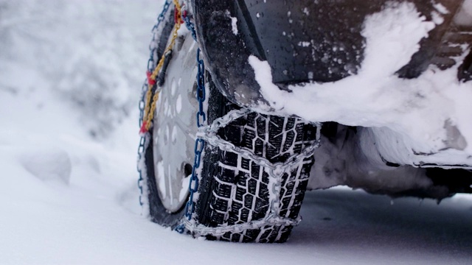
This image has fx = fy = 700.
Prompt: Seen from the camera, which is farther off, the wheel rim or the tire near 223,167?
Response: The wheel rim

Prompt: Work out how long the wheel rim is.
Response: ~44 centimetres

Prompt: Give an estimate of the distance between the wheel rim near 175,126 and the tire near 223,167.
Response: ~34 centimetres

